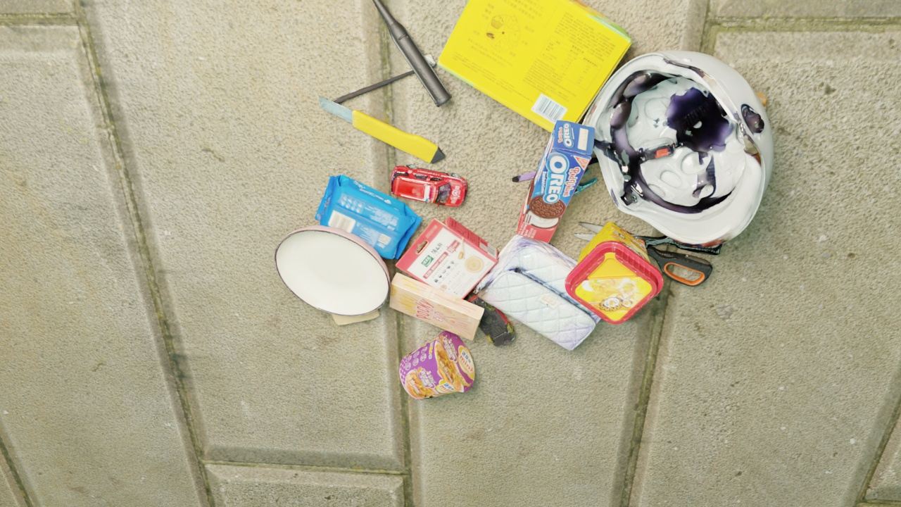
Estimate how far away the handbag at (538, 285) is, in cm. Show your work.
Edge pixels: (498, 256), (600, 319)
Actual size ≈ 19.7 cm
Size in pixels = √((600 - 498)² + (319 - 256)²) = 120 px
Focal length ≈ 650 px
Distance = focal length · actual size / size in pixels = 650 · 19.7 / 120 = 106.7 cm
